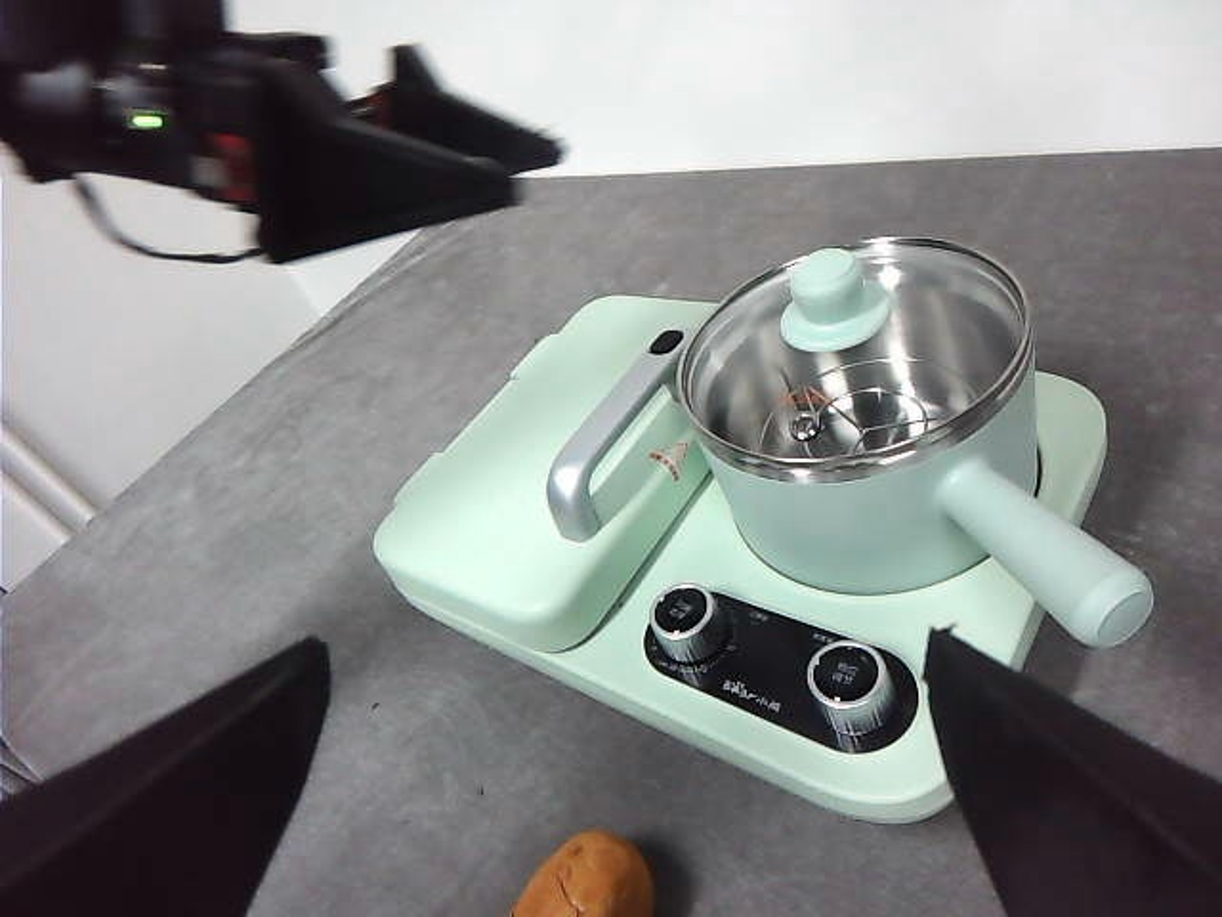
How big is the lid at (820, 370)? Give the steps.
Physical span ≈ 15.2 cm
Edges: (691, 419), (1020, 296)
Span in pixels = √((1020 - 691)² + (419 - 296)²) = 351 px
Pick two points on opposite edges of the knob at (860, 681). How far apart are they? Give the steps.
Physical span ≈ 3.0 cm
Edges: (820, 702), (887, 668)
Span in pixels = √((887 - 820)² + (702 - 668)²) = 75 px
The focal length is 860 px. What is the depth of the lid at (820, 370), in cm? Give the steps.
Depth = focal length · physical span / span in pixels = 860 · 15.2 / 351 = 37.2 cm
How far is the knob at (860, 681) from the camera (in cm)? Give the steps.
Depth = focal length · physical span / span in pixels = 860 · 3.0 / 75 = 34.4 cm
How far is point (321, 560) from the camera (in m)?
0.665
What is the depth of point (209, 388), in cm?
160.0
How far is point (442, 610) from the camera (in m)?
0.493
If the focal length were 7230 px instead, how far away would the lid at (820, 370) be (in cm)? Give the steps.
Depth = focal length · physical span / span in pixels = 7230 · 15.2 / 351 = 313.1 cm
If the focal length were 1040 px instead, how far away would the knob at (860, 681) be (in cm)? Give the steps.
Depth = focal length · physical span / span in pixels = 1040 · 3.0 / 75 = 41.6 cm
